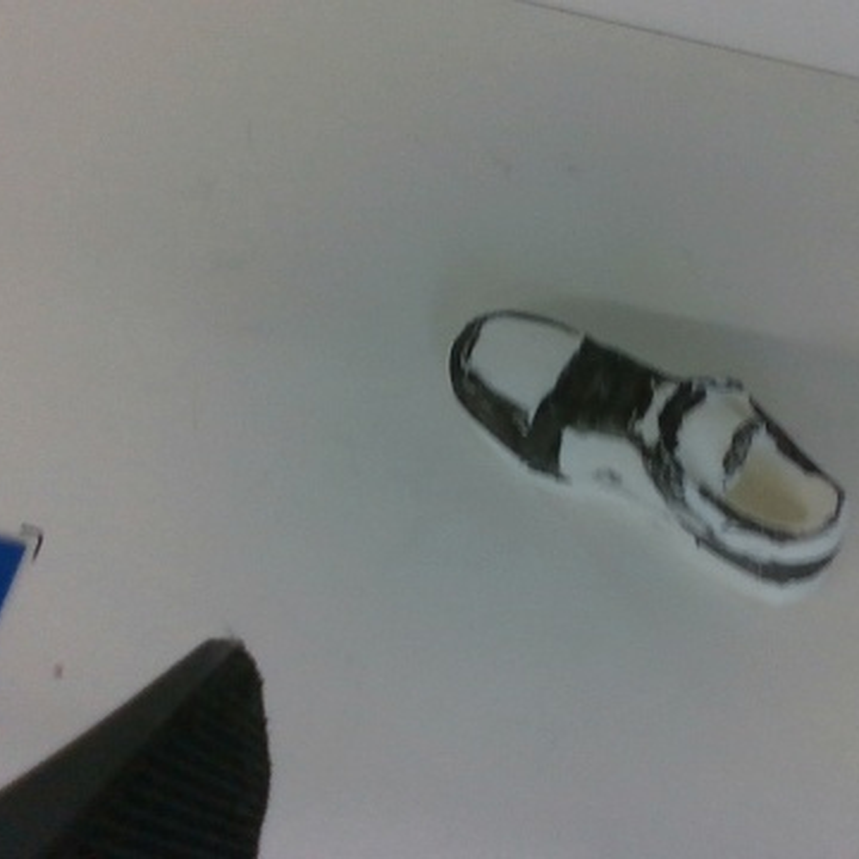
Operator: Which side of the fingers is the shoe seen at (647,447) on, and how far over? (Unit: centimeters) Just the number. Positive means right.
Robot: 3.4
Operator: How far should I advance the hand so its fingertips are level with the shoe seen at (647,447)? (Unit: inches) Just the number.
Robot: 10.1
